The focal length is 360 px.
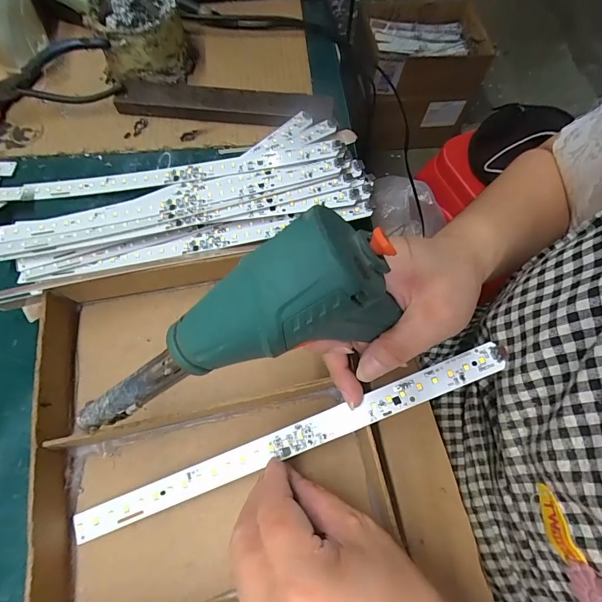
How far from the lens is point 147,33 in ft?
1.08

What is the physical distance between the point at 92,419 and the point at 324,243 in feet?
0.51

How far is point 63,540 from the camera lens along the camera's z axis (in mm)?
224

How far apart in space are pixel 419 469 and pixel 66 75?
0.50 meters

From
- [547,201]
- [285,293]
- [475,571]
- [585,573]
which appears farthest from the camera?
[547,201]

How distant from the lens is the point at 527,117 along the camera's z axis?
29.27 inches

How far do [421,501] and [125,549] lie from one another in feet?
0.63

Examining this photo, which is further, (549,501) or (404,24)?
(404,24)

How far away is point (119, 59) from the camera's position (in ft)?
1.15

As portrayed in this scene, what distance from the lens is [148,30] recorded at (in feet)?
1.08

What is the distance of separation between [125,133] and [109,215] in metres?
0.11

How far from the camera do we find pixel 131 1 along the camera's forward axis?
0.33 metres

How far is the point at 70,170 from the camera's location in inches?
13.48

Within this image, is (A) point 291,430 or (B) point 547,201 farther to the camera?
(B) point 547,201

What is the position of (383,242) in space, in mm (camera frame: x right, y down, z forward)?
(32, -23, 142)

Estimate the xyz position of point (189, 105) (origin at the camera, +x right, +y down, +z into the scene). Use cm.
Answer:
(-10.9, -19.1, 35.5)

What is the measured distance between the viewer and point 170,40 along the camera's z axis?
34.7 cm

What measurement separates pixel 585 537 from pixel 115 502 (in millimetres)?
263

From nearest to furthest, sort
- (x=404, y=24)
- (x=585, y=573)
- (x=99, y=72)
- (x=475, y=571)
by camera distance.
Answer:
(x=585, y=573), (x=475, y=571), (x=99, y=72), (x=404, y=24)

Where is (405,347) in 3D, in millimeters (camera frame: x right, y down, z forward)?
(57, 26, 198)

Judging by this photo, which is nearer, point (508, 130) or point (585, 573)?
point (585, 573)

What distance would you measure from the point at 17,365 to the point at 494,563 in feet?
1.22

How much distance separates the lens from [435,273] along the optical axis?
195mm
